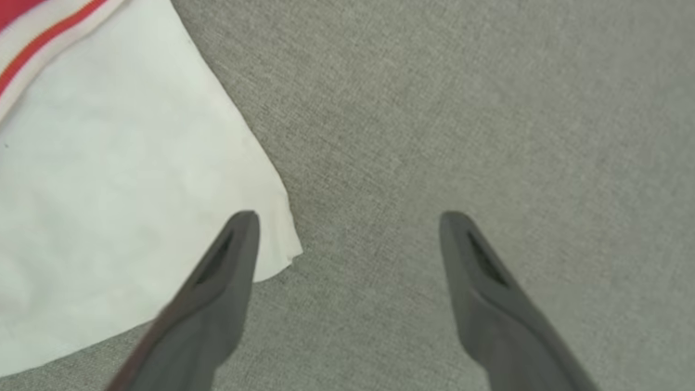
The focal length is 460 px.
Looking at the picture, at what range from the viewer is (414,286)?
0.206 meters

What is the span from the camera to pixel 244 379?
18.8cm

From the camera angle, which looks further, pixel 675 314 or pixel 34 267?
pixel 675 314

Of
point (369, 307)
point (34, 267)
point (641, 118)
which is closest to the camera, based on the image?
point (34, 267)

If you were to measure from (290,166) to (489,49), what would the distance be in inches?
4.43

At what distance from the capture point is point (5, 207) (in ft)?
0.532

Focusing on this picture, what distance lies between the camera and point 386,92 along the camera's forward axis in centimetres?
20.1

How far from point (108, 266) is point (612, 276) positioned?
24.5 centimetres

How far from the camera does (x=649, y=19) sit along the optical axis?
25.4 cm

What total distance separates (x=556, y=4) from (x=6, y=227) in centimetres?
26.9

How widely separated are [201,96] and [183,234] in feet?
0.181

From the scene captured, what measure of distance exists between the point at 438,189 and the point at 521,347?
0.461 feet

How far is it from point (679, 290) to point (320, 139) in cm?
22.6

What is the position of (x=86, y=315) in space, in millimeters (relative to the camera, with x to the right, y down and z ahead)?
(-101, 46, 171)

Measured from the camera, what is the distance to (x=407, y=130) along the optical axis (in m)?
0.204

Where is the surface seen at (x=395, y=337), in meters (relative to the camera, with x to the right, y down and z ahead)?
(0.022, 0.064, 0.205)

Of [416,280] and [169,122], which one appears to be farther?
[416,280]

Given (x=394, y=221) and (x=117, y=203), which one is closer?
(x=117, y=203)

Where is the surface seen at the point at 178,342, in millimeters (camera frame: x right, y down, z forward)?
(-28, 24, 73)

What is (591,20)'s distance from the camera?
0.785 ft

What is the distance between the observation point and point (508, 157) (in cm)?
22.0

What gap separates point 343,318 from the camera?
0.649ft

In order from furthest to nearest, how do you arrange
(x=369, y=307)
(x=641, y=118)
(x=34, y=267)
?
(x=641, y=118) > (x=369, y=307) > (x=34, y=267)
